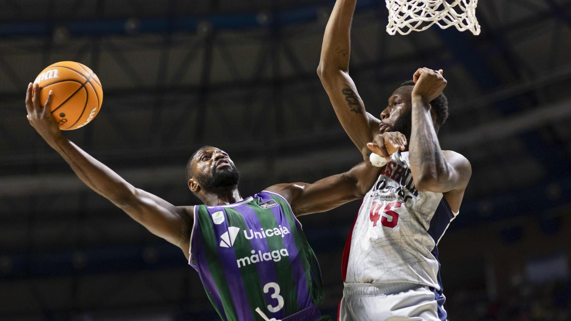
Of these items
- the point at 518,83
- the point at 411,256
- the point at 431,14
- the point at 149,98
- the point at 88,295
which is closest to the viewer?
the point at 411,256

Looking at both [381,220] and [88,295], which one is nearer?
[381,220]

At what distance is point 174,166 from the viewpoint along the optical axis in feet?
51.3

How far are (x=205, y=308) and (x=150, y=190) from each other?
3819 mm

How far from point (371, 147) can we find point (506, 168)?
48.4 feet

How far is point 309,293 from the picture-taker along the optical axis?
404cm

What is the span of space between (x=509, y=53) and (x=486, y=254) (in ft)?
21.0

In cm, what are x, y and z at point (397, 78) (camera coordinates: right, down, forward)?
(273, -200, 1510)

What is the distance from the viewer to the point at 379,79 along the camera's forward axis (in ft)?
49.7

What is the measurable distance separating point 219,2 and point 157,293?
9597mm

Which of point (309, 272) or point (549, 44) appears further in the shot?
point (549, 44)

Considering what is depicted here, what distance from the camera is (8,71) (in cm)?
1519

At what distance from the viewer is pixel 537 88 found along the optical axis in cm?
1243

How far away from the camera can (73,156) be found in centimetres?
360

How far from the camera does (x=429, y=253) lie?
3.68m

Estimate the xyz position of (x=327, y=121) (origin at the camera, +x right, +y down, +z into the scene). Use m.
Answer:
(1.12, -1.06, 16.78)

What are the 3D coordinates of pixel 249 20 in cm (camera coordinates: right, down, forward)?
(-77, -296, 1312)

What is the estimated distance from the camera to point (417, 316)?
3471 mm

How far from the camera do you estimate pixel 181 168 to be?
48.4 feet

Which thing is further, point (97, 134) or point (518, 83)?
point (97, 134)

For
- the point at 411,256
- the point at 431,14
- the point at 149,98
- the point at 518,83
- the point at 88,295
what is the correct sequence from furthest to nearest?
1. the point at 88,295
2. the point at 149,98
3. the point at 518,83
4. the point at 431,14
5. the point at 411,256

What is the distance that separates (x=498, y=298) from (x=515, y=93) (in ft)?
18.3

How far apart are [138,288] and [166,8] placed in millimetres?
9227
